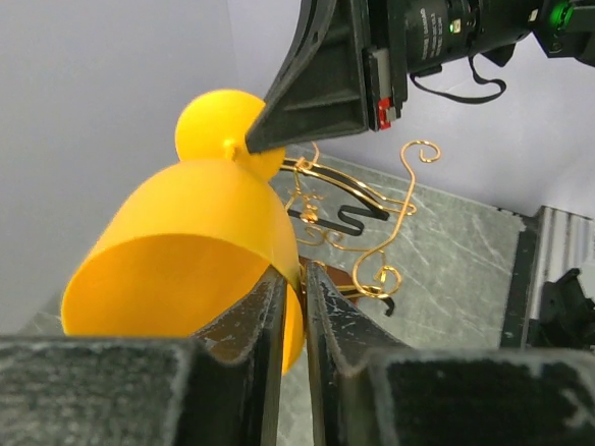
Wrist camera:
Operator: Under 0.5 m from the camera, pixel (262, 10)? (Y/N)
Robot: N
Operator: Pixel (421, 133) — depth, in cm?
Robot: It's 81.1 cm away.
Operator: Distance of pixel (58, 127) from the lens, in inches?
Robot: Roughly 23.3 in.
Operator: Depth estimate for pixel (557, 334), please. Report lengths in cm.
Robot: It's roughly 59.3 cm from the lens.
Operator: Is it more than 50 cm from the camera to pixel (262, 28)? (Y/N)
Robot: Y
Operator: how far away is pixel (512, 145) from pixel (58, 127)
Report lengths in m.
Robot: roughly 0.775 m
